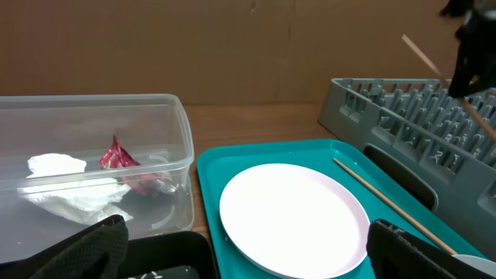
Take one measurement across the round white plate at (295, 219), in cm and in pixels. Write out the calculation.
Actual span ≈ 18.1 cm
Edges: (222, 220), (368, 220)
Apparent span = 368 − 222 = 146 px
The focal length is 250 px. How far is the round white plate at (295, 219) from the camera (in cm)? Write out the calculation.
Distance = focal length × actual span / apparent span = 250 × 18.1 / 146 = 31.0 cm
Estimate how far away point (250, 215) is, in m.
0.32
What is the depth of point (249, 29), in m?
0.56
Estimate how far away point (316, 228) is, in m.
0.31
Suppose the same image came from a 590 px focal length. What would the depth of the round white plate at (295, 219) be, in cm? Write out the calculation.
Distance = focal length × actual span / apparent span = 590 × 18.1 / 146 = 73.1 cm
